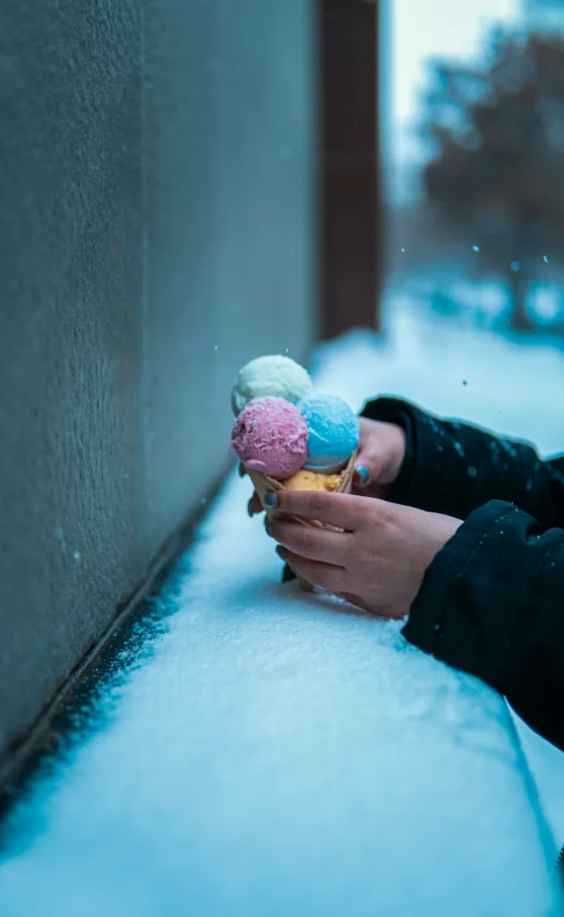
Is the jacket cuff at (476, 593) the larger one, or is the blue ice cream scoop at (329, 432)?
(a) the blue ice cream scoop (b) the jacket cuff
=> b
Work out how far the ice cream cone at (277, 485) is from the camera's viewpoint.
(a) 46 cm (b) 93 cm (c) 185 cm (d) 370 cm
=> b
Set the gripper width for the pink ice cream scoop at (270, 437): how wide is it?
(a) 6 cm (b) 11 cm
=> a
gripper aperture needed for the ice cream cone at (277, 485)?
(a) 5 cm (b) 7 cm (c) 3 cm
=> b
What depth would a depth sensor at the camera report for the jacket cuff at (476, 593)?
(a) 83 cm (b) 128 cm
=> a
